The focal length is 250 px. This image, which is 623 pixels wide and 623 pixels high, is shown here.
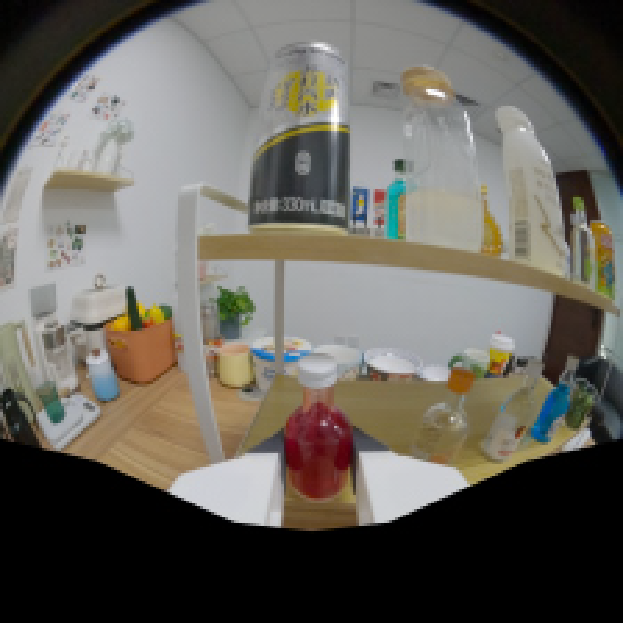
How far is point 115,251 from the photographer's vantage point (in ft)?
2.28

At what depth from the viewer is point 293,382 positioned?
1.012 ft

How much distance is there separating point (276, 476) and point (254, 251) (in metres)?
0.09

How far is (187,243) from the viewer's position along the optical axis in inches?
3.67

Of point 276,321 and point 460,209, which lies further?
point 276,321

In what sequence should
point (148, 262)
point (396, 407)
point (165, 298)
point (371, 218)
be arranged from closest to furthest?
point (396, 407), point (148, 262), point (165, 298), point (371, 218)

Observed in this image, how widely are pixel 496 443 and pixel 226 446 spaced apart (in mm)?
403

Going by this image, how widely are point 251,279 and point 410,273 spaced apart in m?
1.31

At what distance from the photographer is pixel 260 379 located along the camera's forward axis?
541 millimetres

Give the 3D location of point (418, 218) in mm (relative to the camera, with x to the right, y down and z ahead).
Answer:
(57, -51, 115)

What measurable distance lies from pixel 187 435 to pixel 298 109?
490 mm

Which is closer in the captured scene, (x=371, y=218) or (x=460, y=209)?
(x=460, y=209)

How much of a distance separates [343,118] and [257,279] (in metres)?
1.95

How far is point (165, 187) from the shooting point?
0.93 metres

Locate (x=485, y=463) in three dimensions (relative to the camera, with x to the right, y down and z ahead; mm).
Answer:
(159, 137, 143)

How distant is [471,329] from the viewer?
6.246ft

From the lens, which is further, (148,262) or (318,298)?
(318,298)

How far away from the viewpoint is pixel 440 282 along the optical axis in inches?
72.53

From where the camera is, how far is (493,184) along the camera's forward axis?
1.57m

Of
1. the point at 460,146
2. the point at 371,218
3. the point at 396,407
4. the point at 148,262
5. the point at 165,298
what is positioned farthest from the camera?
the point at 371,218

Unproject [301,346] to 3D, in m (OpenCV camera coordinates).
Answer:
(-0.023, 0.077, 0.565)

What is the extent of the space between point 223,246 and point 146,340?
1.781 feet

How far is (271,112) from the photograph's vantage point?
0.09m
